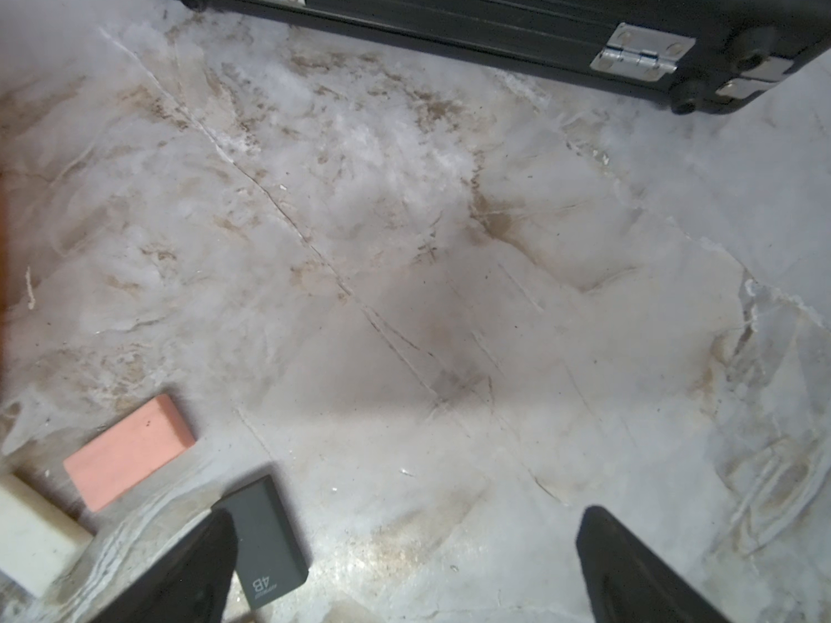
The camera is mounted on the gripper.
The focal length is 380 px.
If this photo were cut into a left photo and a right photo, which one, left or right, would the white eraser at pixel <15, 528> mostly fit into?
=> left
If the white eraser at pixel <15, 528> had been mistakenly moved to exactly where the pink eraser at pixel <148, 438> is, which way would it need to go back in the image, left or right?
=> left
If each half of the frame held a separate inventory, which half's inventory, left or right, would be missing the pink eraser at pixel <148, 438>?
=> right
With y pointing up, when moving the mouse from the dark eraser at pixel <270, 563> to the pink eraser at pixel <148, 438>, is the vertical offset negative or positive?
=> positive
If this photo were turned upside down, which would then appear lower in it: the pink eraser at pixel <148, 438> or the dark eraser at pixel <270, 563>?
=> the pink eraser
